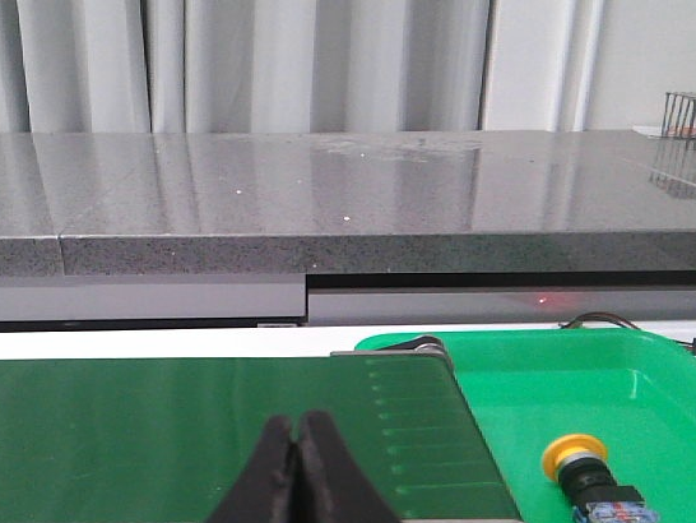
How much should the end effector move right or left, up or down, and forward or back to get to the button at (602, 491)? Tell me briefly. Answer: 16.3 cm right, 15.3 cm down and 18.9 cm forward.
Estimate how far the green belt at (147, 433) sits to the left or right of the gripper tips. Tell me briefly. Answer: Close to 8.4 cm left.
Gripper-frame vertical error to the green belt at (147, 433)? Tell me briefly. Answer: The gripper should go 11.9 cm down.
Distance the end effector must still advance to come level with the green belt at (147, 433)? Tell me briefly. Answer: 19.2 cm more.
